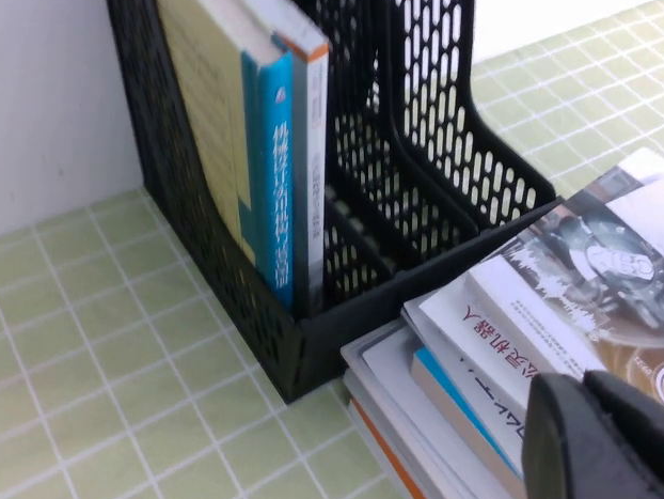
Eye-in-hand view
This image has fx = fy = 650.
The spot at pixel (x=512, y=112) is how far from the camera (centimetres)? roughly 77.1 cm
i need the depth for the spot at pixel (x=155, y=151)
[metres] roughly 0.542 m
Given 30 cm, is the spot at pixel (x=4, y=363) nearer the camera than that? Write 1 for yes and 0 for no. 0
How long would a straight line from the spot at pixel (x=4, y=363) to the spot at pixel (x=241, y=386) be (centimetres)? roughly 18.1 cm
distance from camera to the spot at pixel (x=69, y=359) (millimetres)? roughly 509 mm
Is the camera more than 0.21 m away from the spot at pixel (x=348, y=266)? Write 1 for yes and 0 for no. 1
